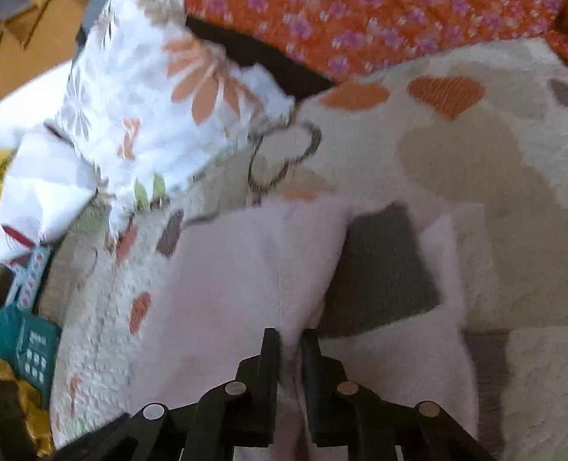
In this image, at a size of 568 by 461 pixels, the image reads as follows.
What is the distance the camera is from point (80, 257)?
570mm

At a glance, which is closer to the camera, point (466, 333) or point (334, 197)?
point (466, 333)

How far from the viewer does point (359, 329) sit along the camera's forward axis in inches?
5.43

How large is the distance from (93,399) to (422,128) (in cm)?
54.7

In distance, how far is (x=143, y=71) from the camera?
0.289m

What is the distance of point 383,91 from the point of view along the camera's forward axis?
267mm

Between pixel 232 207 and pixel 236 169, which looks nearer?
pixel 232 207

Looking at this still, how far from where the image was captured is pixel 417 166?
0.192 metres

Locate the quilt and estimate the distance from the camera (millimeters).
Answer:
[506,184], 143 millimeters

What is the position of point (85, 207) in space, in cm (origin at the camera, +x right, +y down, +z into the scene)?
(-58.3, -9.1, 62.4)

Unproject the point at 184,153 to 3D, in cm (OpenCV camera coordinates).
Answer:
(-14.5, -11.8, 36.3)

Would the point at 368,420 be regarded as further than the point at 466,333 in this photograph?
No

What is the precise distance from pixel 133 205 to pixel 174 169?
0.450ft

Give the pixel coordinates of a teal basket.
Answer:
(26, 344)

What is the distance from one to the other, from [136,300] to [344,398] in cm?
35.2

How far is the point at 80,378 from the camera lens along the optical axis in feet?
1.001

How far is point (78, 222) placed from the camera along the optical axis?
2.031 feet

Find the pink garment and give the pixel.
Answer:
(238, 280)

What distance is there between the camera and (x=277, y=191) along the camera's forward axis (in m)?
0.265

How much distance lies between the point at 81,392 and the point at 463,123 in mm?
627
